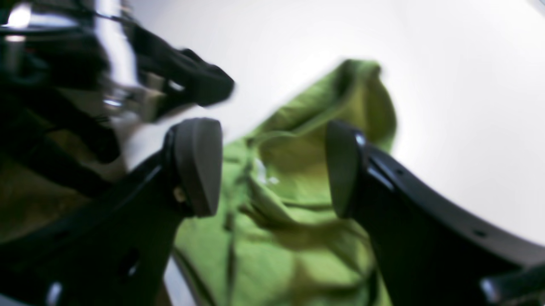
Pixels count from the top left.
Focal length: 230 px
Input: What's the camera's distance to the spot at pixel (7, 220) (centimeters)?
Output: 108.4 cm
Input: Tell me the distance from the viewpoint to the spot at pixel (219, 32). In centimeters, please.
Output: 35.3 cm
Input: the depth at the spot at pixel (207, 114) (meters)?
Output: 0.279 m
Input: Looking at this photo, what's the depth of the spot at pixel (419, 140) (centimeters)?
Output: 24.2 cm
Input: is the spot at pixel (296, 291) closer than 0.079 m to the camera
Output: no
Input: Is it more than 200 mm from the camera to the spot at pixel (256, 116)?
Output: yes
